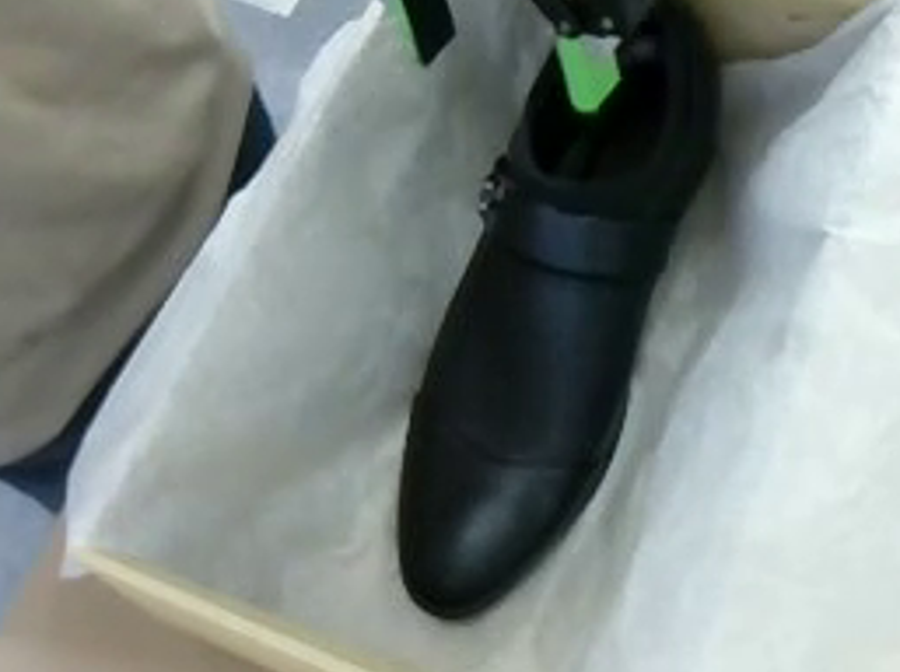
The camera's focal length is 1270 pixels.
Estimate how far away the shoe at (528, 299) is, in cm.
50.5
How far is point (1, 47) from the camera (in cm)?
57.5
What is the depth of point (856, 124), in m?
0.440
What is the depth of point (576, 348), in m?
0.488
